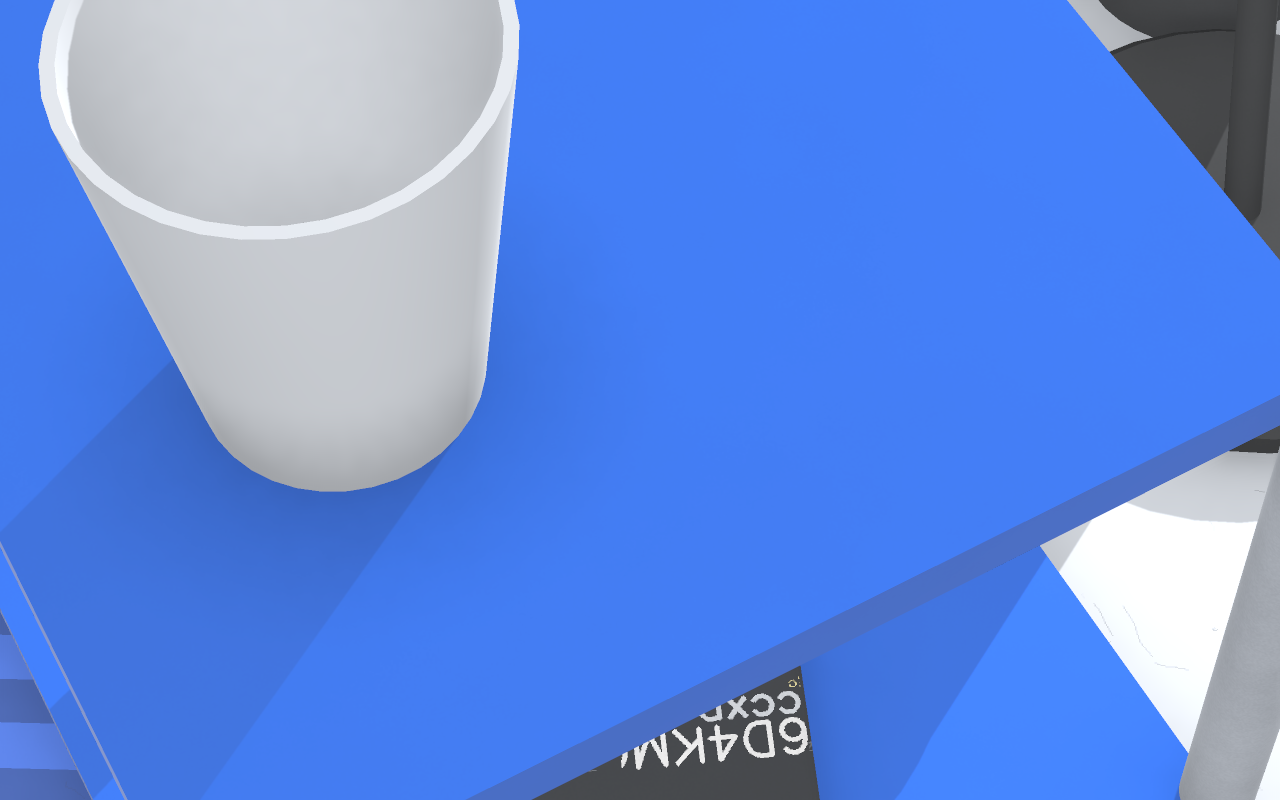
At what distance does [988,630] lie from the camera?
86.5cm

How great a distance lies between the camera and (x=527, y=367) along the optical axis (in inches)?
25.72

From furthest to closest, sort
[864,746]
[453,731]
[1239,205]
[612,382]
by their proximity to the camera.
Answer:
[1239,205], [864,746], [612,382], [453,731]

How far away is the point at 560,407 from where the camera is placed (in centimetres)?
64.7

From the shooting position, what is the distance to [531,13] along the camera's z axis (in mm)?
708

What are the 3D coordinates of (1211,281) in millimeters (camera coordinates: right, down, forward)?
(127, -26, 661)

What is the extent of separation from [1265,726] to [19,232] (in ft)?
1.126

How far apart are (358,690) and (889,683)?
0.278m

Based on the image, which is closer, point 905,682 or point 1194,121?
point 905,682

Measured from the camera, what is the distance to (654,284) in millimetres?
664

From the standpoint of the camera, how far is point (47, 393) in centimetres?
65.2

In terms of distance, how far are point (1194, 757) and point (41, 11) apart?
363 mm

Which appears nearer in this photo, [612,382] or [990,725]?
[612,382]

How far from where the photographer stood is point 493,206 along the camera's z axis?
581 millimetres

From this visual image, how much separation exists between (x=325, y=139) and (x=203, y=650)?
0.112 meters

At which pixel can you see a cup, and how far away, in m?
(291,140), 0.638 m

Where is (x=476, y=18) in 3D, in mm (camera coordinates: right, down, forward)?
(-32, -75, 584)

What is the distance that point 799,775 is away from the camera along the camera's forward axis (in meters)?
0.830
